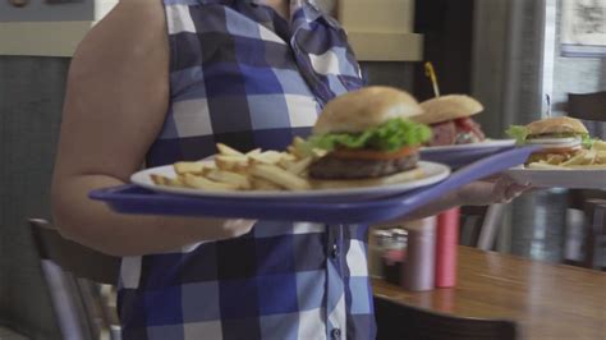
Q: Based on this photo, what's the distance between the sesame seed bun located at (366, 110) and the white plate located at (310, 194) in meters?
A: As the crow flies, the sesame seed bun located at (366, 110) to the white plate located at (310, 194) is 0.16 meters.
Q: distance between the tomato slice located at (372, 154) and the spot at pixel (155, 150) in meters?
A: A straight line from the tomato slice located at (372, 154) to the spot at pixel (155, 150) would be 0.28 meters long.
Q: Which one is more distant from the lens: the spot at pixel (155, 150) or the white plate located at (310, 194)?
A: In this photo, of the spot at pixel (155, 150) and the white plate located at (310, 194), the more distant one is the spot at pixel (155, 150).
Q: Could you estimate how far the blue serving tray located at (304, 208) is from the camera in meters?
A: The blue serving tray located at (304, 208) lies at roughly 1.46 meters from the camera.
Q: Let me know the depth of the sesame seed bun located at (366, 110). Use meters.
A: As far as I can tell, the sesame seed bun located at (366, 110) is 1.62 meters from the camera.
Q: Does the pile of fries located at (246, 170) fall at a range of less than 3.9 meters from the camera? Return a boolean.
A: true
